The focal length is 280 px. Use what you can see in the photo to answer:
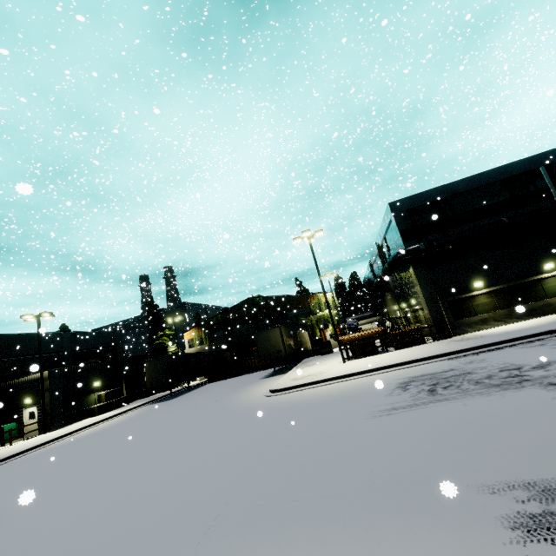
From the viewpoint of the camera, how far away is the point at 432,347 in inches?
658

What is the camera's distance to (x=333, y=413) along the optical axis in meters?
9.77

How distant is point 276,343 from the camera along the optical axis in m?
24.9

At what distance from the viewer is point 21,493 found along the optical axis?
9.78m

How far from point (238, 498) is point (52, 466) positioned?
11963 millimetres

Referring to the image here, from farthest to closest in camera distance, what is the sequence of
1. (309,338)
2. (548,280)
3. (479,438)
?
1. (309,338)
2. (548,280)
3. (479,438)

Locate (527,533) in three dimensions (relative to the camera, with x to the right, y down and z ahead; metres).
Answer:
(2.98, 3.05, 3.32)

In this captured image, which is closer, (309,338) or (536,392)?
(536,392)

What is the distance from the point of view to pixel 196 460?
855cm

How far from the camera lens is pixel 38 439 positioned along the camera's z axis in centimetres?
2052

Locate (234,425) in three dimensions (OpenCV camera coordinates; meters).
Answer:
(-1.79, 6.13, 11.57)

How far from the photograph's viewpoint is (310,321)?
39.5m

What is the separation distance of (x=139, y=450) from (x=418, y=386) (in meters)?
11.4

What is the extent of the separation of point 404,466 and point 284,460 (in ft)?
9.68

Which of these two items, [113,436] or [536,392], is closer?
[536,392]

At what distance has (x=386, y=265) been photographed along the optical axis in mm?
23922

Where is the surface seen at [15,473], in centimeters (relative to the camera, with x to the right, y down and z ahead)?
(-1228, 911, 1299)

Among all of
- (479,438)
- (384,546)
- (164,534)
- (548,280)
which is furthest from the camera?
(548,280)

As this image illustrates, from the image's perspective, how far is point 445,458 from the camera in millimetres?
5312

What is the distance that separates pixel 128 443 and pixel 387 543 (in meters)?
13.5

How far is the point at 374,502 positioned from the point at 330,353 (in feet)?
83.5

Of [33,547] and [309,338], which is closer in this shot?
[33,547]

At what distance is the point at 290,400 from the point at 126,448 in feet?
24.9
